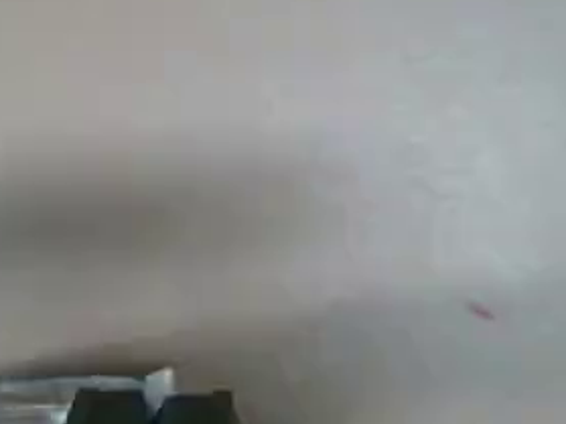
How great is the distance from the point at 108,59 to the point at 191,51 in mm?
24

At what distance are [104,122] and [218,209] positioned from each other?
4.2 centimetres

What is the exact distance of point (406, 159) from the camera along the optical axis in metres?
0.229

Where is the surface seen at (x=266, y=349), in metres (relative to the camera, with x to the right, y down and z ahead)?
(-0.005, 0.040, 0.227)

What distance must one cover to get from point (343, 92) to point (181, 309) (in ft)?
0.256

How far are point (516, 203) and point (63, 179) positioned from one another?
130 mm

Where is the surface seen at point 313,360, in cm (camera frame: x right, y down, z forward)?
(0.8, 4.2, 22.8)

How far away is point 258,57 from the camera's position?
0.226 metres

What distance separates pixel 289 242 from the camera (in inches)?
8.95

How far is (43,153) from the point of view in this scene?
223mm

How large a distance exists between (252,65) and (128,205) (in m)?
0.054

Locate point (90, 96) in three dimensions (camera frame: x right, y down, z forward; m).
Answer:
(-0.056, -0.034, 0.224)

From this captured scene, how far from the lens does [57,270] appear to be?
22.4cm

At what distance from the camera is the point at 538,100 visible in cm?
23.1

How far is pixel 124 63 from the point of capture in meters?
0.224

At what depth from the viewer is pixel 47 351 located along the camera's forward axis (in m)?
0.224

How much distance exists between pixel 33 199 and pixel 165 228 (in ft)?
0.130

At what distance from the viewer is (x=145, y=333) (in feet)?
0.740
